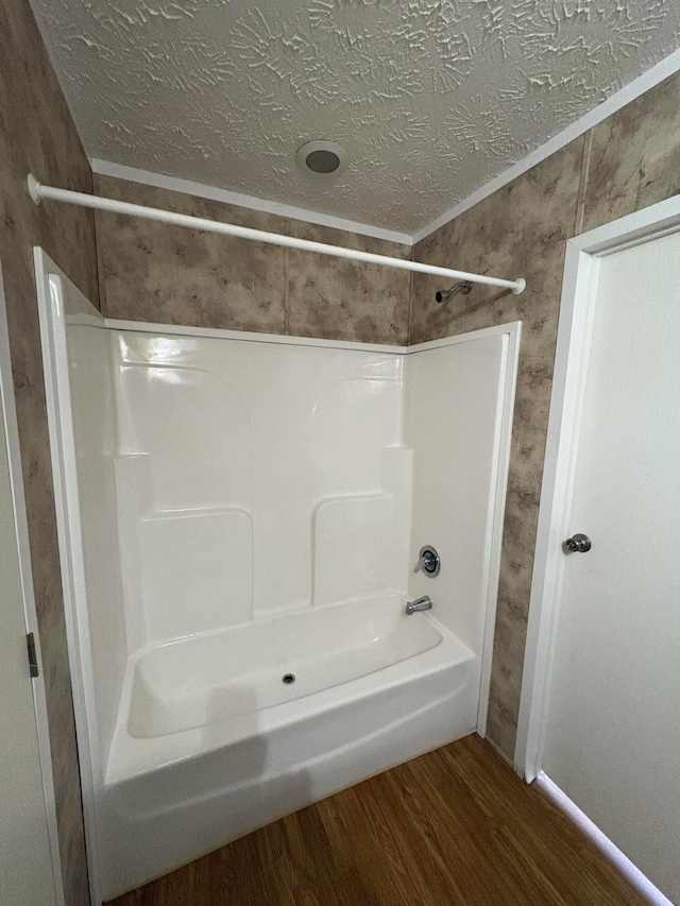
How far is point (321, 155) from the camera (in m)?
1.311
